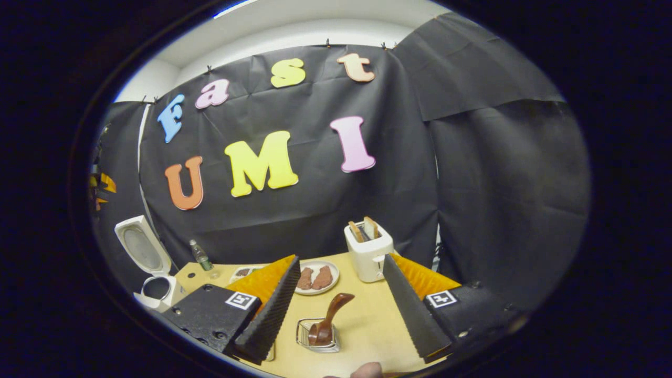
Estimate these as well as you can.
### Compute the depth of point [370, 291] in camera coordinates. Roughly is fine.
17 in

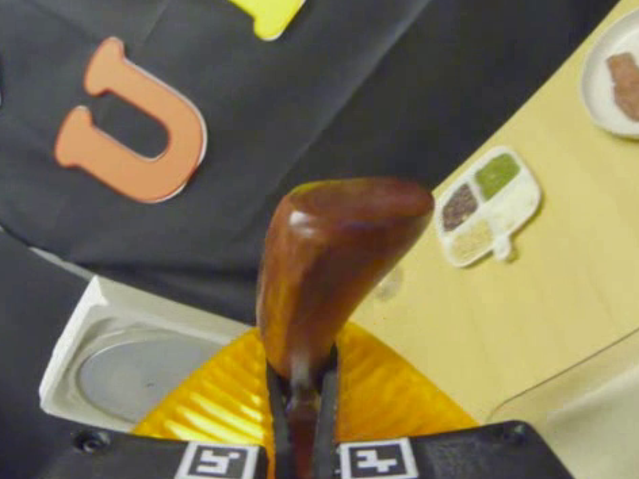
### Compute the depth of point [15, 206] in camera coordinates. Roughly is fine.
30 in

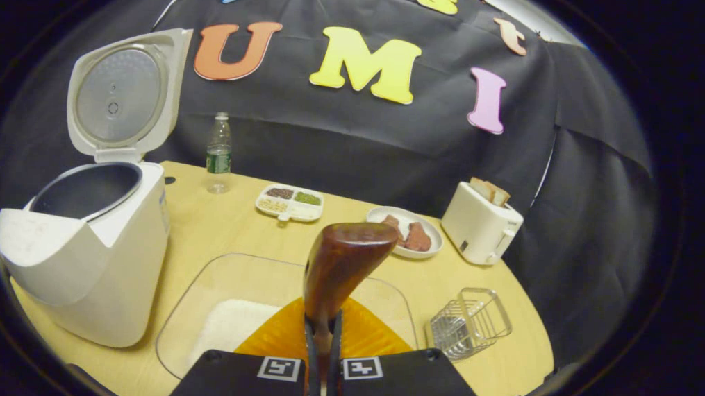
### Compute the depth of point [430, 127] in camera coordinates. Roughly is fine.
29 in

